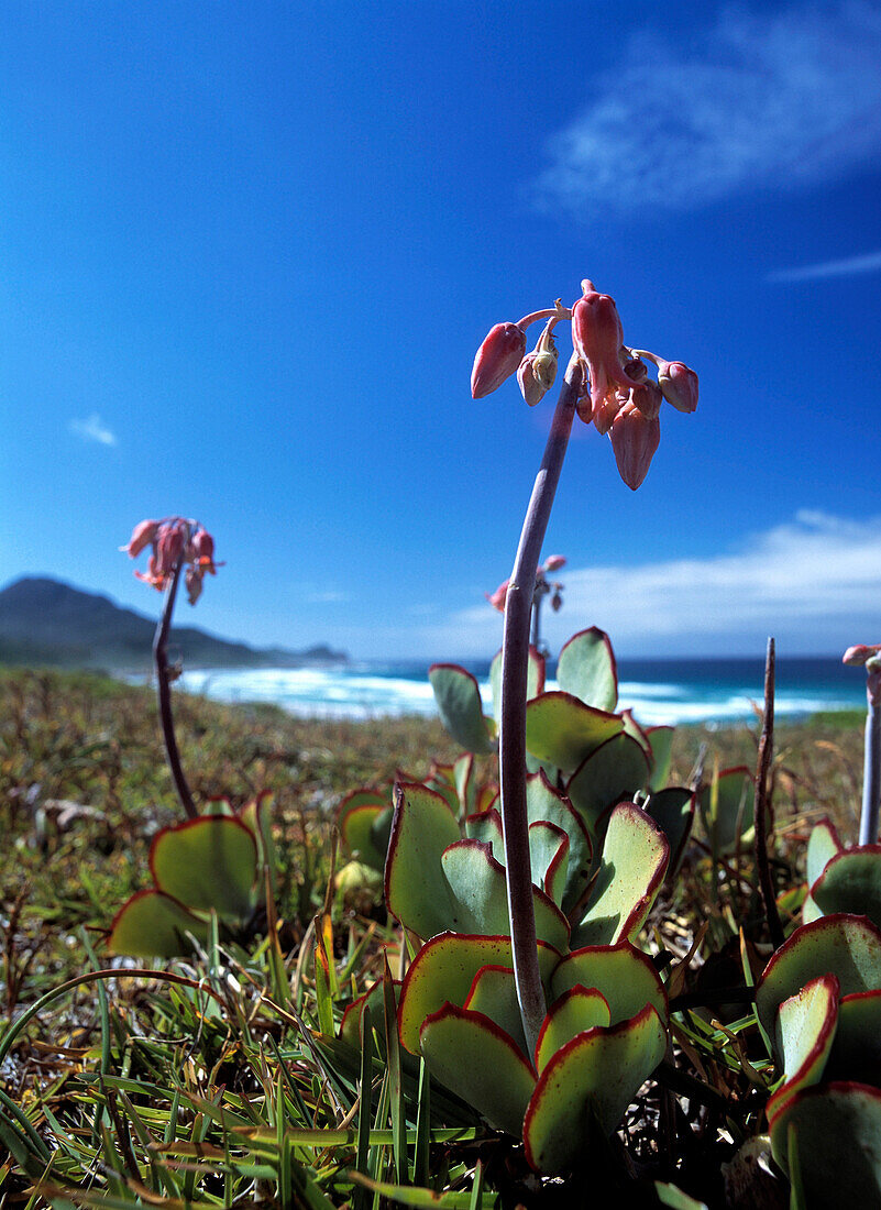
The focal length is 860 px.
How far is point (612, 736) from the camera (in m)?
0.531
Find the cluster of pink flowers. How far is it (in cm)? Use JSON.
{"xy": [602, 376], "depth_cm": 32.7}
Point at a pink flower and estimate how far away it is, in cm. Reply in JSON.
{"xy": [601, 354], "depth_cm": 32.4}
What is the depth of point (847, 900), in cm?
46.9
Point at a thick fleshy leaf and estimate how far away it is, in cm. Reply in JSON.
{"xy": [590, 1089], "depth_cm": 36.1}
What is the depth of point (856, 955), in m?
0.396
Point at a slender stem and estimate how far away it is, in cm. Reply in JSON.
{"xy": [518, 713], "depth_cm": 34.0}
